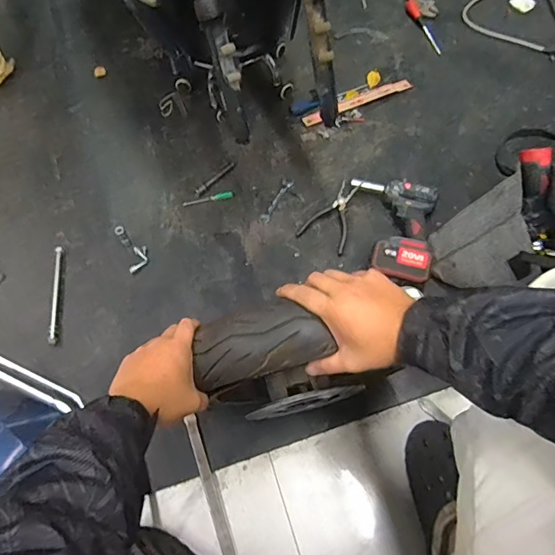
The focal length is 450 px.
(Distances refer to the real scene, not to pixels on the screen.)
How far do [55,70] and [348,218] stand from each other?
1.025 meters

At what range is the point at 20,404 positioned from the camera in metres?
0.822

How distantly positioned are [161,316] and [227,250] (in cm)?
20.6

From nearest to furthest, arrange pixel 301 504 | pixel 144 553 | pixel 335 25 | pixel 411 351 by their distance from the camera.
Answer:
pixel 411 351 → pixel 144 553 → pixel 301 504 → pixel 335 25

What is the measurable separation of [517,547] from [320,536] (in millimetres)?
390

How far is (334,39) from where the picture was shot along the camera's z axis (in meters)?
1.310

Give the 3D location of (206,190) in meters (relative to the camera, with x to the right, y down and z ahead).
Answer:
(-0.175, -0.214, 1.076)

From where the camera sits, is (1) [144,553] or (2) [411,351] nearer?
(2) [411,351]

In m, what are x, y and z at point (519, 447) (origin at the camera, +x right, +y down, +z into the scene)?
(0.224, 0.157, 0.433)

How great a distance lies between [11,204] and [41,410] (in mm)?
530

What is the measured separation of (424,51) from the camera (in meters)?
1.273

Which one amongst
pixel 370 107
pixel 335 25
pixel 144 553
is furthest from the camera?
pixel 335 25

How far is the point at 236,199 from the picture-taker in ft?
3.509

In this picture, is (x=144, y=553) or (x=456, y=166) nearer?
(x=144, y=553)

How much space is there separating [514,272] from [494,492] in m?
0.426

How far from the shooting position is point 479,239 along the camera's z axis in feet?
2.782

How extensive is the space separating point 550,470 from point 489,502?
7.1 cm

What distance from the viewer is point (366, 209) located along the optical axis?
3.433ft

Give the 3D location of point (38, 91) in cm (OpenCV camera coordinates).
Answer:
(-70.9, -55.1, 126.7)

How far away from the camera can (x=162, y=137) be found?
117.9 centimetres

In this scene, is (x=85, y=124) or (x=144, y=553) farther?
(x=85, y=124)

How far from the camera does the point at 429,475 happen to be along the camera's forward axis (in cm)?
74.2

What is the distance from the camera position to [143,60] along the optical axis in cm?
130.5
